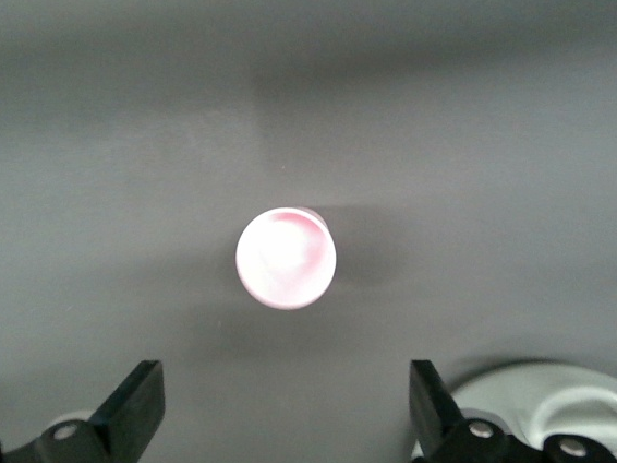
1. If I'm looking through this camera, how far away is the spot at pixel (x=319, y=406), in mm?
Along the camera's viewing axis, the spot at pixel (x=319, y=406) is 431 mm out.
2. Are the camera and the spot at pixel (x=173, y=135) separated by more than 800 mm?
No
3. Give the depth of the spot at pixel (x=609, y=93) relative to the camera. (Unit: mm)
From the viewpoint of this photo, the spot at pixel (x=609, y=93) is 350 mm away.
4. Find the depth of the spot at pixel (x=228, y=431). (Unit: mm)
The picture puts the spot at pixel (x=228, y=431) at a depth of 447 mm.
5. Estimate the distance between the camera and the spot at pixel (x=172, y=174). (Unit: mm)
In this image, the depth of the spot at pixel (x=172, y=174) is roughly 402 mm.
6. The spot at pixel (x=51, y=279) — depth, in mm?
The picture puts the spot at pixel (x=51, y=279) at a depth of 436 mm.
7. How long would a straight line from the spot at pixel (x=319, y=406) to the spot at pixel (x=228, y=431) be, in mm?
A straight line from the spot at pixel (x=319, y=406) to the spot at pixel (x=228, y=431) would be 104 mm long.
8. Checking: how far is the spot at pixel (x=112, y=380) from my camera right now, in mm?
The distance between the lens and the spot at pixel (x=112, y=380) is 451 mm.
